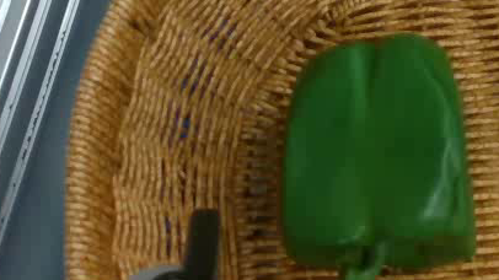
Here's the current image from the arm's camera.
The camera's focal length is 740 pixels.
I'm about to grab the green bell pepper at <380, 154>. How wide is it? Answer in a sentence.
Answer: From the image, the width of the green bell pepper at <380, 154> is estimated at 6.1 centimeters.
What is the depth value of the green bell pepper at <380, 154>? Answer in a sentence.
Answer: The green bell pepper at <380, 154> has a depth from the camera of 24.6 centimeters.
